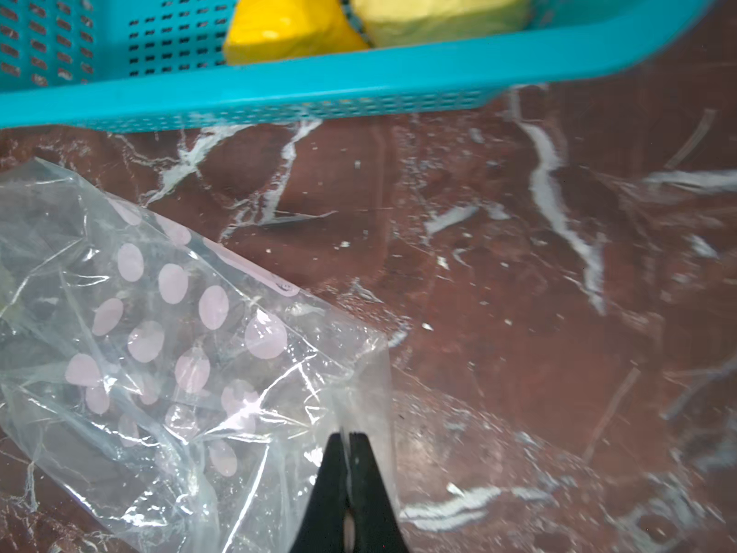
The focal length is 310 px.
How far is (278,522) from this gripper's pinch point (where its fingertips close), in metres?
0.190

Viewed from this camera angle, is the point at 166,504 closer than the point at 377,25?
No

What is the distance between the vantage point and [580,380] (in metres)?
0.198

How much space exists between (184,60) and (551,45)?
0.804ft

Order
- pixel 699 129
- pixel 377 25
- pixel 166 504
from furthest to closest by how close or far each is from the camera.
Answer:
1. pixel 166 504
2. pixel 699 129
3. pixel 377 25

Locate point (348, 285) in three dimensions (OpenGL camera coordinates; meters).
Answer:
(-0.015, -0.005, -0.215)

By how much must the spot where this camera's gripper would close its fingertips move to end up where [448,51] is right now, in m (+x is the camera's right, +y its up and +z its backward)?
(0.032, 0.115, -0.003)

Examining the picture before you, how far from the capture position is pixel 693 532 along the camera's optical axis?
0.194 meters

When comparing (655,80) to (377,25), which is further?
(655,80)

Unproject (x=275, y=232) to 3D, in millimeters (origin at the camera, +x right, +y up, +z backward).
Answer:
(-68, 29, -220)

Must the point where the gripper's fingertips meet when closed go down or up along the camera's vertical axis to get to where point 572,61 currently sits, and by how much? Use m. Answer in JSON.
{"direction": "up", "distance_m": 0.108}

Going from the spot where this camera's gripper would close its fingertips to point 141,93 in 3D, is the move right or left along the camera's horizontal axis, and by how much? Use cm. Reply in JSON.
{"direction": "left", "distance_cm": 8.2}

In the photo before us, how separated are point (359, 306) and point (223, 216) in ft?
0.394

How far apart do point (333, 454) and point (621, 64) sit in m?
0.130

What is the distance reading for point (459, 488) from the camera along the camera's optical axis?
0.210m

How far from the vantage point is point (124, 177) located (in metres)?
0.236

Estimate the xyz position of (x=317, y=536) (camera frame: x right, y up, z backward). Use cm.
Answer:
(-1.0, -4.7, -6.0)

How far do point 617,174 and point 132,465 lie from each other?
398mm

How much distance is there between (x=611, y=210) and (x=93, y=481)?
43.2cm

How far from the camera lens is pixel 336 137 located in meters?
0.211

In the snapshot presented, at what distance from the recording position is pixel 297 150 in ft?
0.707

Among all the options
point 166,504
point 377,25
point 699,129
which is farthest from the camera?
point 166,504

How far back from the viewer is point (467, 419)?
0.208 m

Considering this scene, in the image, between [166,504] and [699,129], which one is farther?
[166,504]

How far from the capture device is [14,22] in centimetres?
17.7

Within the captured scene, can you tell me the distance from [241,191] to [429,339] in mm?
167

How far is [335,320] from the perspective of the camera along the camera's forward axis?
21.7 centimetres
